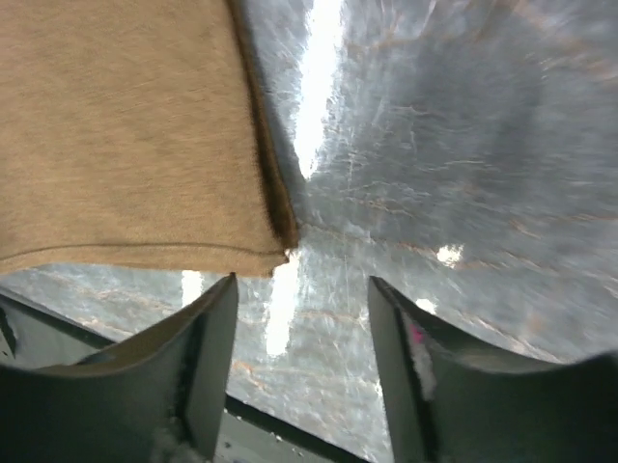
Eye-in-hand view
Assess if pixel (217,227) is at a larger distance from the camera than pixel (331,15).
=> yes
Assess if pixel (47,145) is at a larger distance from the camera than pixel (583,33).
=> yes
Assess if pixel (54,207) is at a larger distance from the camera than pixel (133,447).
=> yes
